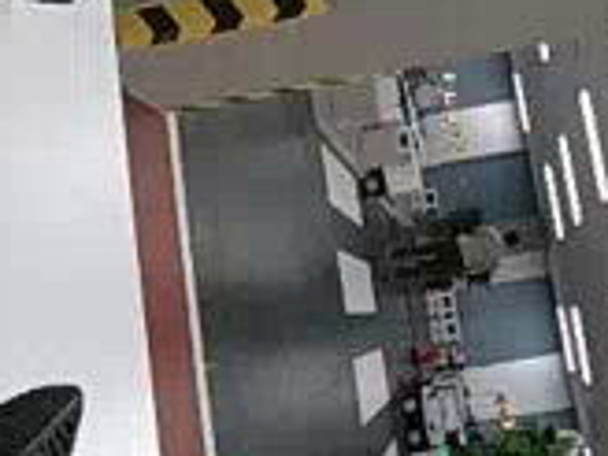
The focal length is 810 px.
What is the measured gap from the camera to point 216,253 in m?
3.764

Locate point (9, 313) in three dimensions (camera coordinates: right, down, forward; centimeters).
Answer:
(-17.6, 5.1, 51.2)

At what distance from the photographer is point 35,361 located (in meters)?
0.535

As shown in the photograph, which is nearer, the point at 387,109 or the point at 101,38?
the point at 101,38

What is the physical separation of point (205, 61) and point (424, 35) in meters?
0.736

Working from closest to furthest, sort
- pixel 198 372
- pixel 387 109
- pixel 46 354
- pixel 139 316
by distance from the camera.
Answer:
pixel 46 354 < pixel 139 316 < pixel 198 372 < pixel 387 109

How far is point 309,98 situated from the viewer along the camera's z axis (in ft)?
22.608

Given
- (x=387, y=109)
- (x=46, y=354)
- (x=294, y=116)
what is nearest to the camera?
(x=46, y=354)

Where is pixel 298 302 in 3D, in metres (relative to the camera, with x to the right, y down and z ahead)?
(-0.021, 0.464, 5.177)

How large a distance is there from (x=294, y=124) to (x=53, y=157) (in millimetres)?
5508

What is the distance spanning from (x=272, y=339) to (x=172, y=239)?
136.6 centimetres

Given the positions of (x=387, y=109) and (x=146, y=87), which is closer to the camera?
(x=146, y=87)

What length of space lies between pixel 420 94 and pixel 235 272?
5690 millimetres

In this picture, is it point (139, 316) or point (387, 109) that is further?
point (387, 109)

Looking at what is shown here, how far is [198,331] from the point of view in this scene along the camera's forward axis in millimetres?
3352

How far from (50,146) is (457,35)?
232.2cm

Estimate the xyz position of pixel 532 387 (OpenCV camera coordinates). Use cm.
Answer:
(302.0, 210.1, 1046.5)

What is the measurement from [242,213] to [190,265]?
0.919m

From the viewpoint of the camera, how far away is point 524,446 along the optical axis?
9.218 metres

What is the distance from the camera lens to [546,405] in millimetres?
10421

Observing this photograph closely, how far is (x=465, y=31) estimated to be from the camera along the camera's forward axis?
2.668 metres

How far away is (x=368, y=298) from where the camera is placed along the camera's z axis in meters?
8.322

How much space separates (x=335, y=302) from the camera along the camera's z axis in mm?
6440
